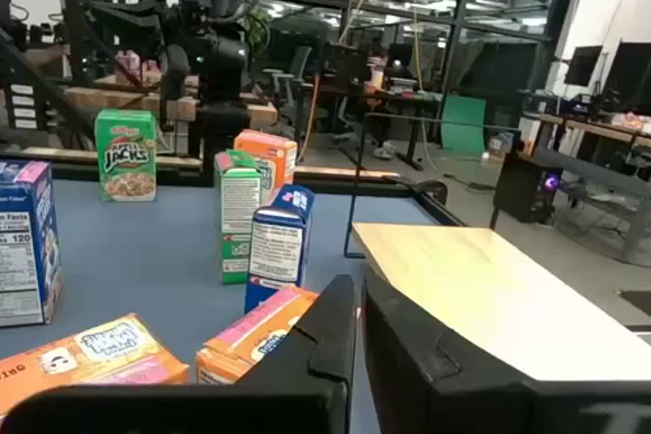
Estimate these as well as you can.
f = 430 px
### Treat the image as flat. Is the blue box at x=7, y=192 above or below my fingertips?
above

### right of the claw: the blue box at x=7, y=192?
no

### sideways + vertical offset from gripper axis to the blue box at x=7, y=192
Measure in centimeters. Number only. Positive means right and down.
(-24.1, 2.9)

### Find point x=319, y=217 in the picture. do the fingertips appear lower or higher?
lower

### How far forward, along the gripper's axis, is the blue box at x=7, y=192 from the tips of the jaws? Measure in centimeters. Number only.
19.6

